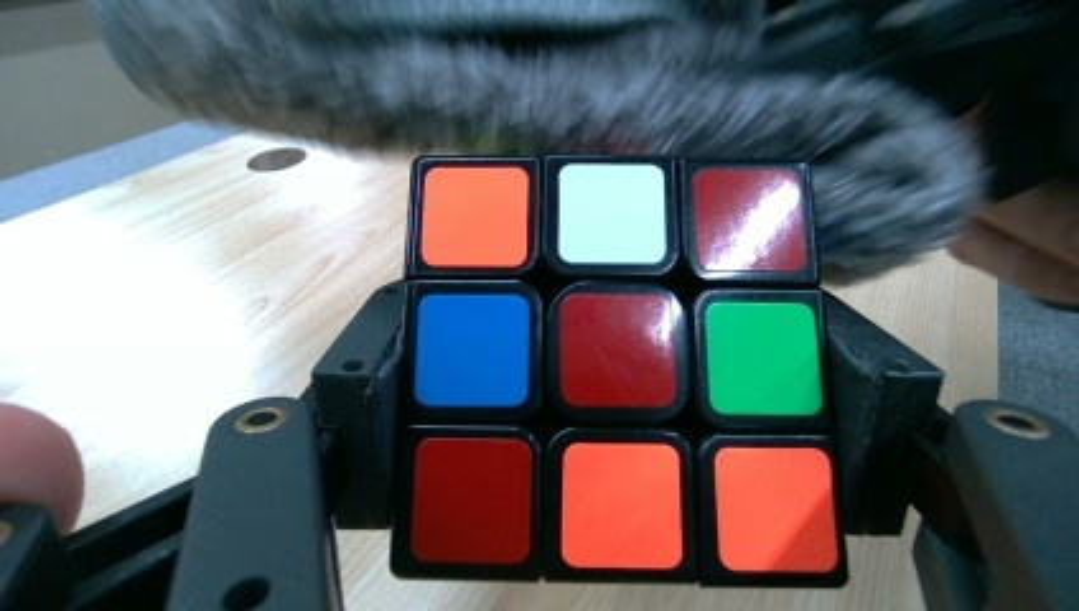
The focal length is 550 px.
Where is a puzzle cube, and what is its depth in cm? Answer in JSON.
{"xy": [617, 370], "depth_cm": 8.0}
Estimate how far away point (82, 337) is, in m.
0.296
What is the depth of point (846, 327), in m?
0.082
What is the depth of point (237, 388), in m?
0.263
